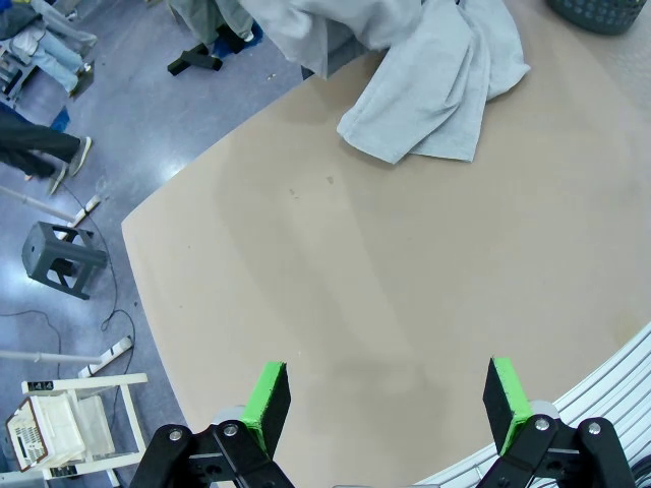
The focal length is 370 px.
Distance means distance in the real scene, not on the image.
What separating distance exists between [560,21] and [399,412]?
2.132 ft

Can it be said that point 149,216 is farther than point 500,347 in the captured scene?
Yes

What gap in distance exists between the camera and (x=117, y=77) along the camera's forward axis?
2.219 metres

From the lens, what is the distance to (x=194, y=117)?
71.83 inches

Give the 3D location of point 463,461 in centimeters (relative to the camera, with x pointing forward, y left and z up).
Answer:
(35.6, -16.0, -24.7)

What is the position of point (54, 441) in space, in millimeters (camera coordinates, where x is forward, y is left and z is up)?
(973, 1022, -729)

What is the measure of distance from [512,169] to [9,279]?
334.7 cm

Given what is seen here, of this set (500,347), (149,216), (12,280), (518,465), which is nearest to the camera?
(518,465)

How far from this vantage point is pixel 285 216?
0.503 meters

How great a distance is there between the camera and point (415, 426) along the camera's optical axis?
38.6 centimetres

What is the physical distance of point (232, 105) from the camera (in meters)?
1.754

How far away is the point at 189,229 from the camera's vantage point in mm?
555

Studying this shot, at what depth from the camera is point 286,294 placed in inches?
18.76

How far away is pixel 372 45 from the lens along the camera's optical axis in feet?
1.367

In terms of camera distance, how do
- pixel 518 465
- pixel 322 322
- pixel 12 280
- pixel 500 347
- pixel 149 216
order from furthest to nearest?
pixel 12 280 → pixel 149 216 → pixel 322 322 → pixel 500 347 → pixel 518 465

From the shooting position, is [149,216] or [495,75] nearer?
[495,75]

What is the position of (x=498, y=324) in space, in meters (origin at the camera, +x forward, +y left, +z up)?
(0.385, -0.200, -0.088)

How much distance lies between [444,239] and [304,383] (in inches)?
9.76

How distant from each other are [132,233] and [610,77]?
842mm

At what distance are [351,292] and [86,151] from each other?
2461 mm

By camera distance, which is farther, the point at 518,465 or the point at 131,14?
the point at 131,14

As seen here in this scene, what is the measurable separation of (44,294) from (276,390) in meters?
2.668

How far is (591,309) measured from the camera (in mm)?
351
